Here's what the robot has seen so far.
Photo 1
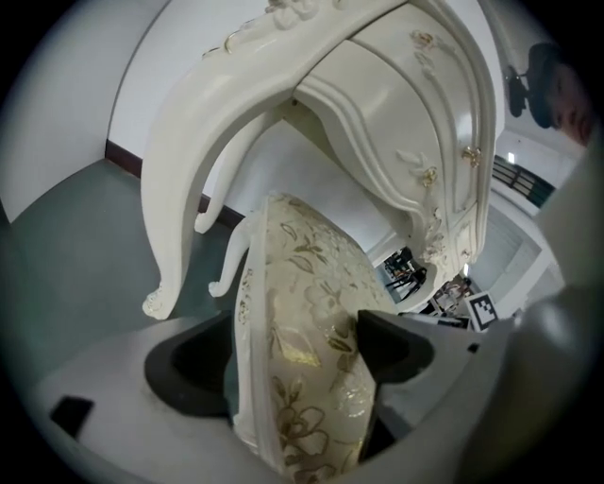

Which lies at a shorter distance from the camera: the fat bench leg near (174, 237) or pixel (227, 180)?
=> The fat bench leg near (174, 237).
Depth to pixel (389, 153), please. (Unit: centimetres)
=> 10.1 centimeters.
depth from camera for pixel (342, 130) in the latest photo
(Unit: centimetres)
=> 9.7 centimeters.
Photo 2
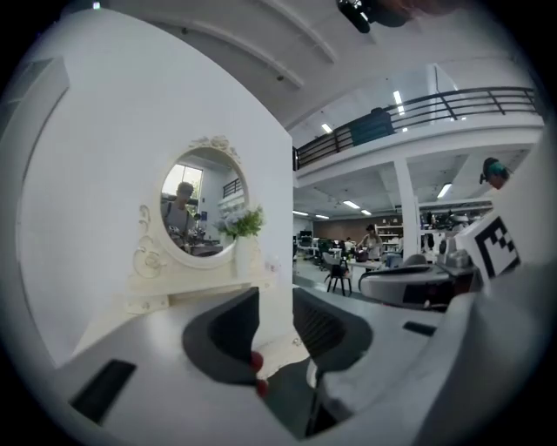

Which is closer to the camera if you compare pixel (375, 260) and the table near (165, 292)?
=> The table near (165, 292).
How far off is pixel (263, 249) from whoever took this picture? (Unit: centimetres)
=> 84.2 centimeters.
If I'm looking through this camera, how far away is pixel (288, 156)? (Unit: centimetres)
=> 112.2 centimeters.
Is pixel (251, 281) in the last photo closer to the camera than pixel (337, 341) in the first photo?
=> No.
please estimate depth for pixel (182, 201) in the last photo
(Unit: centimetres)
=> 54.9 centimeters.
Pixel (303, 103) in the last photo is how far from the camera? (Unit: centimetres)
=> 341.8 centimeters.
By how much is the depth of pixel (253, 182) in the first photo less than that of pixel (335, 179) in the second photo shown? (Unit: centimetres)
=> 232.4 centimeters.
